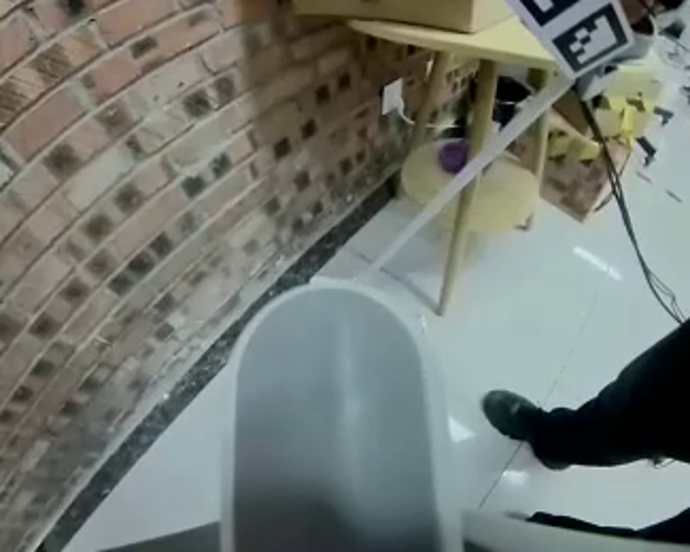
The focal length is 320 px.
**Compute the depth of the dustpan handle at (506, 136) in camera coordinates. I need it in m.**
0.369 meters.

**Where along the depth axis is the surface at (302, 136), counting from the camera? I need it in m.**
0.740 meters.

**Which is further off, the surface at (213, 79) or the surface at (557, 204)?**
The surface at (557, 204).

